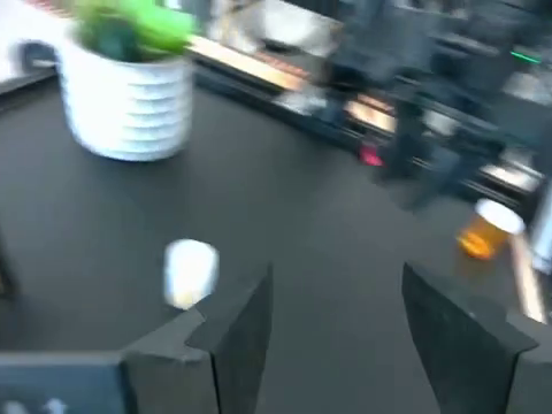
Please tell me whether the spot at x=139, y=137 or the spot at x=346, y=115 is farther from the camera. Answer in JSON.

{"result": "spot at x=346, y=115"}

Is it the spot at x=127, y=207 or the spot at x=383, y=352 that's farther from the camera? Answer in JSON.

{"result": "spot at x=127, y=207"}

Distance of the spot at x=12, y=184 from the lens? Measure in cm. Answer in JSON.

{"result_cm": 39.9}

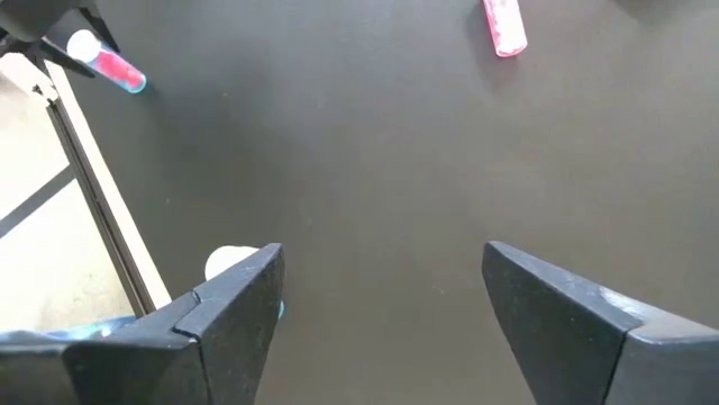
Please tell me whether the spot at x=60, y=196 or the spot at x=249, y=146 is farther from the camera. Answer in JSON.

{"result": "spot at x=60, y=196"}

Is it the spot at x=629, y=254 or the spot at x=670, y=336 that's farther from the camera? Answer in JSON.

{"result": "spot at x=629, y=254"}

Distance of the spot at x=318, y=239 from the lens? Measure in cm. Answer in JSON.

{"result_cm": 29.7}

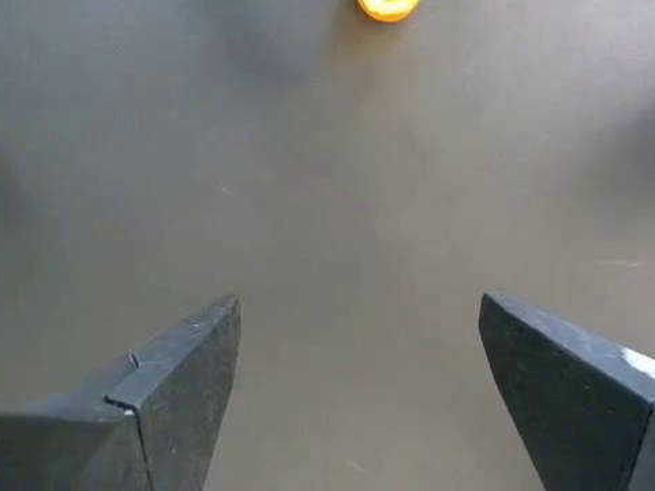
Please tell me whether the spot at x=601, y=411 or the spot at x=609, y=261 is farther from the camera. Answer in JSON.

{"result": "spot at x=609, y=261"}

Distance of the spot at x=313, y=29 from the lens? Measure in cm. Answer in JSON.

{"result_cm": 25.6}

